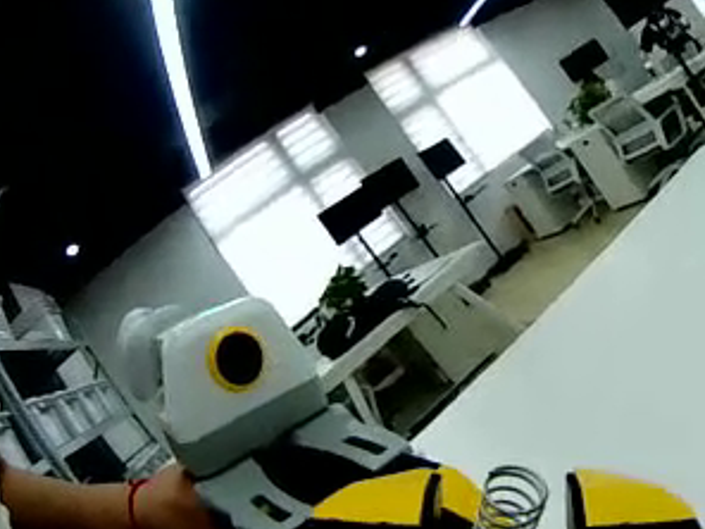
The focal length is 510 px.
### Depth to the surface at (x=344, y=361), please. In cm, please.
About 222.0 centimeters.

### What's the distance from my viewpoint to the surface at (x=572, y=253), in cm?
Looks like 373.8 centimeters.

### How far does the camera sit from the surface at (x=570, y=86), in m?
The surface at (x=570, y=86) sits about 5.374 meters away.

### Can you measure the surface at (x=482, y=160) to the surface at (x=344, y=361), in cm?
Estimated: 363.3 centimeters.

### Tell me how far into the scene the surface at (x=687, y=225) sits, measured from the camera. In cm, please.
Looks like 73.5 centimeters.

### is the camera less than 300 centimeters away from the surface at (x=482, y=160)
nope

